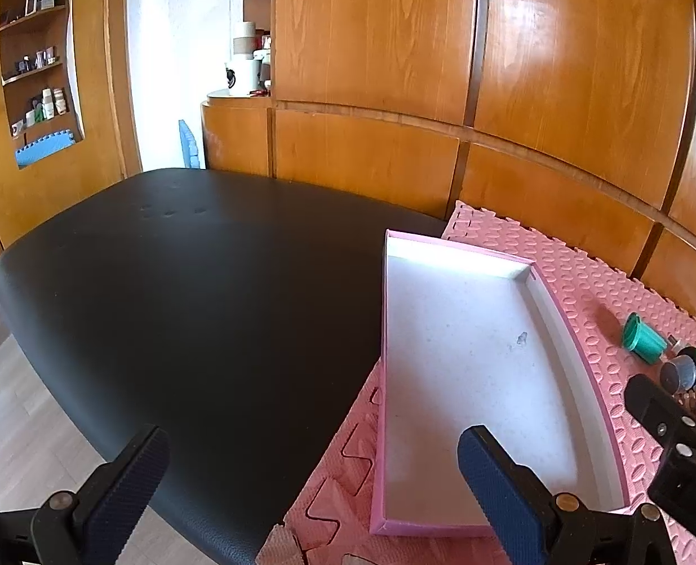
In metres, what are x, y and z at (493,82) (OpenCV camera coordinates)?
(0.235, -0.321, 0.448)

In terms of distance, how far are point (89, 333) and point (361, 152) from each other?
0.526 m

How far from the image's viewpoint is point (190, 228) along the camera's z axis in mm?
489

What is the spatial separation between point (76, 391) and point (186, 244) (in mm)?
259

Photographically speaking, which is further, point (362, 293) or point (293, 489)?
point (362, 293)

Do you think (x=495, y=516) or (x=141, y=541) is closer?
(x=495, y=516)

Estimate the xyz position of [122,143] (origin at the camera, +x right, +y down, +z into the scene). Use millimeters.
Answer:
(-1152, -779, 1446)

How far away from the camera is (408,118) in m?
0.549

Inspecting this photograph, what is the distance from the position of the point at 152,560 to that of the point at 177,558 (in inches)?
2.69

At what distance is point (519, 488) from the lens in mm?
70

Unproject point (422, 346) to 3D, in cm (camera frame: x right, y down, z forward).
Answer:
(6.1, 5.1, 27.6)

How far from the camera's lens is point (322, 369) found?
27.8 centimetres

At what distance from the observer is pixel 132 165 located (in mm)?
1553

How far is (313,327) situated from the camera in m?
0.322

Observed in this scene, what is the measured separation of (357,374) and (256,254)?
22.7 centimetres

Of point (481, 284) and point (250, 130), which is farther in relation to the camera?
point (250, 130)

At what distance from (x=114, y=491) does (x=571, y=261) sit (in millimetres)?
583

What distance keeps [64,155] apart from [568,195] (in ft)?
6.288

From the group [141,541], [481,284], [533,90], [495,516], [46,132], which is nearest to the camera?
[495,516]

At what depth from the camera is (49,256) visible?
1.409 ft

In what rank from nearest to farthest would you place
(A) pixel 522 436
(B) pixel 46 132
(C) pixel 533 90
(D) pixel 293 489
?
(D) pixel 293 489
(A) pixel 522 436
(C) pixel 533 90
(B) pixel 46 132

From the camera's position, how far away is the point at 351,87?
0.552m

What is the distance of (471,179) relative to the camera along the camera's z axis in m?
0.551
